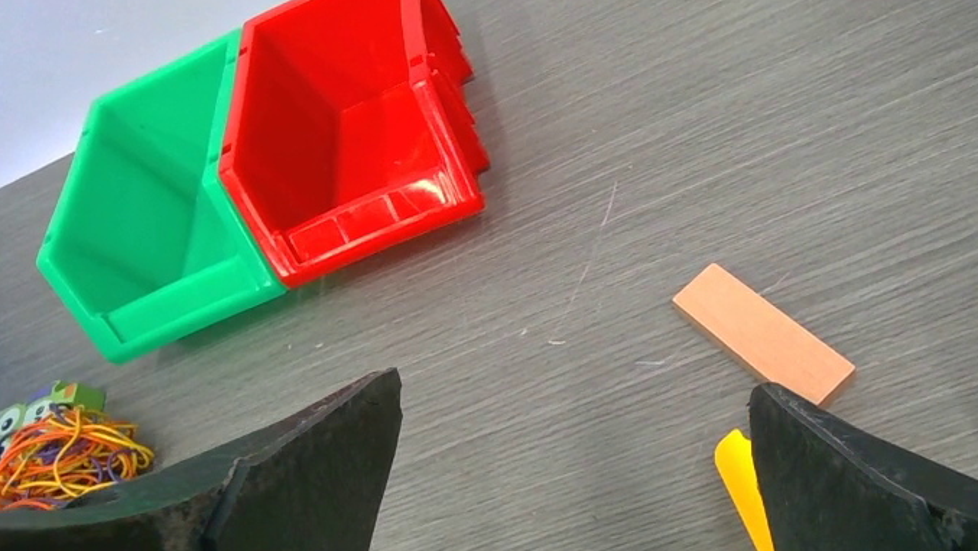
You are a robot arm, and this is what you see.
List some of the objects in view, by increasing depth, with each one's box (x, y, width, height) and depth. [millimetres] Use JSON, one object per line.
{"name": "orange rectangular block", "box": [673, 263, 182, 143], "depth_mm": 245}
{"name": "green plastic bin", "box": [36, 30, 250, 333], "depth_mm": 396}

